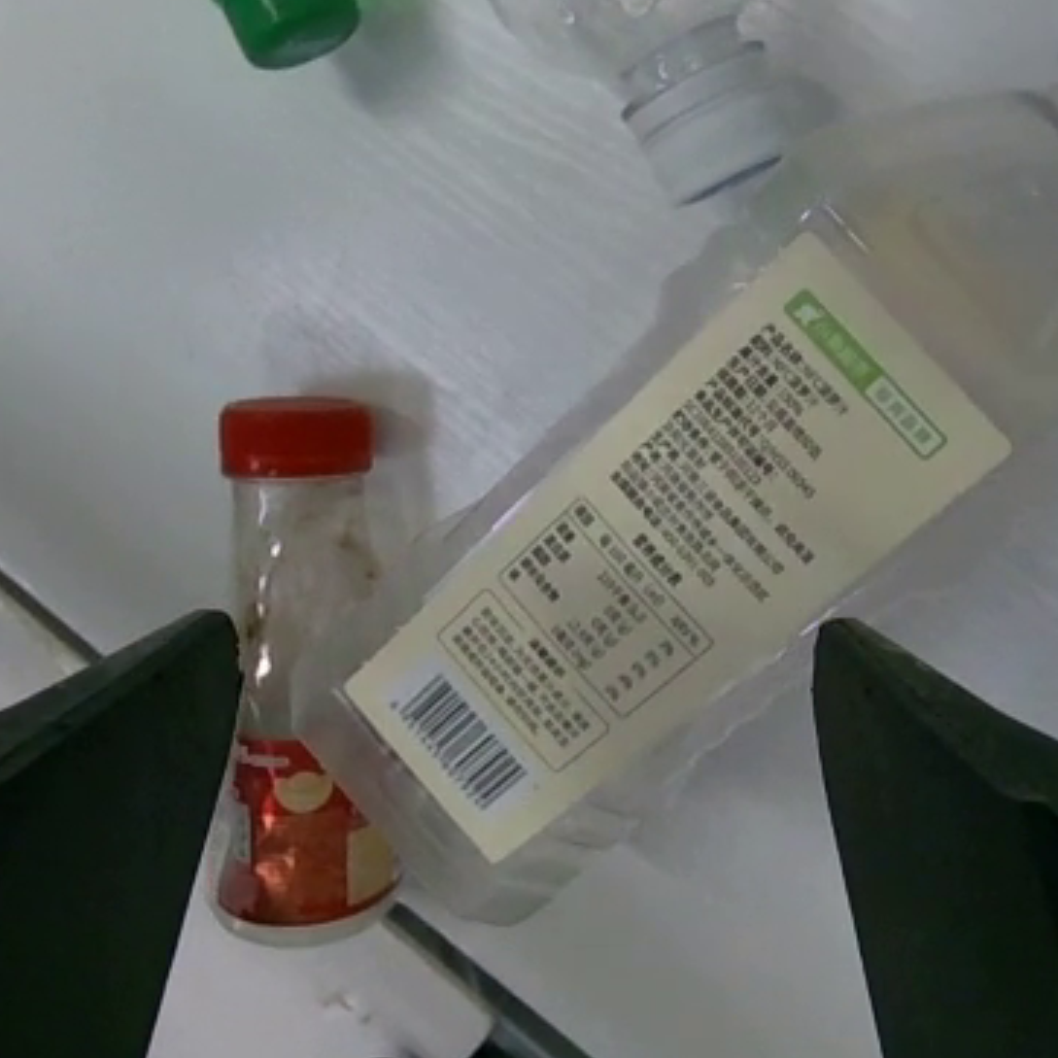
If a marble started at the labelled bottle at pixel (301, 872) and rolled straight toward the left edge of the photo, would it cross the photo's centre line?
Options: yes | no
no
Would panning the wrist camera slightly left bring the labelled bottle at pixel (301, 872) nearer the image centre?
Options: no | yes
yes
